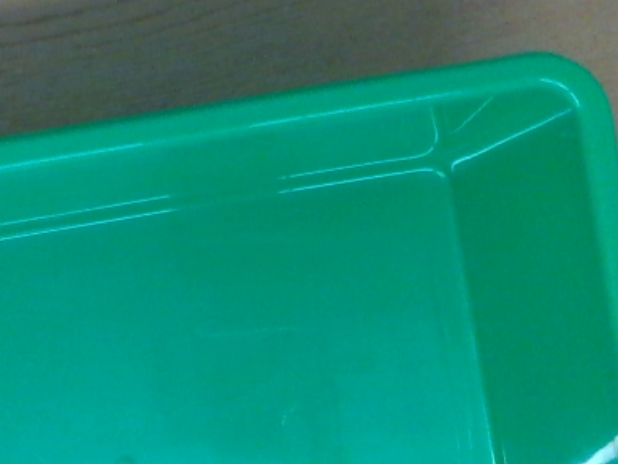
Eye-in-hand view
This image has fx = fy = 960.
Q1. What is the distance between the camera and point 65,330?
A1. About 17.5 in.

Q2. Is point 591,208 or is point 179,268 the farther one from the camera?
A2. Point 179,268.

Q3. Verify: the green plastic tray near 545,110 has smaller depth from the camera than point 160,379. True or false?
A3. True.

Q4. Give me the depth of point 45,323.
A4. About 17.5 in.

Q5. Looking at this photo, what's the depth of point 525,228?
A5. About 15.1 in.

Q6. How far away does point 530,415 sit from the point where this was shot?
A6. About 16.3 in.

